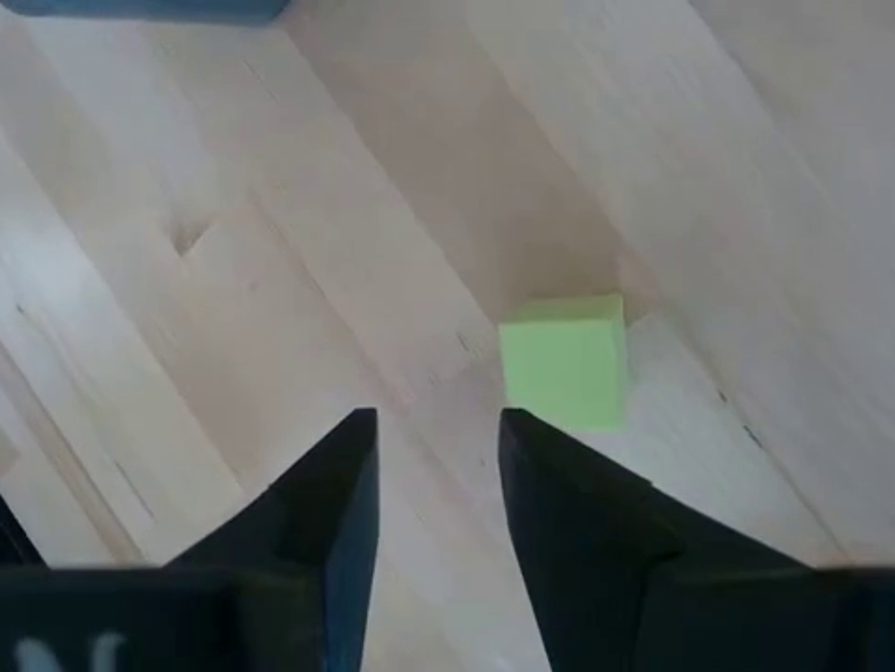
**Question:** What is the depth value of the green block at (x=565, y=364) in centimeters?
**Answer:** Approximately 16.5 centimetres

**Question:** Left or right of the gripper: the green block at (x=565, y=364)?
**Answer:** Right

